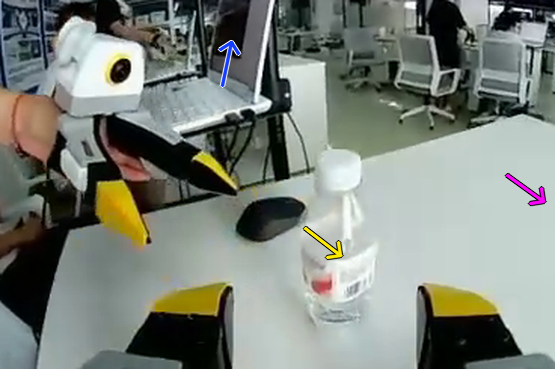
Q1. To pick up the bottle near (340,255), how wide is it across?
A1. 50 mm

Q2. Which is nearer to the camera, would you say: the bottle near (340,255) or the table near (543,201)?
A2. the bottle

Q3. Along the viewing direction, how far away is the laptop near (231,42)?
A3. 566 mm

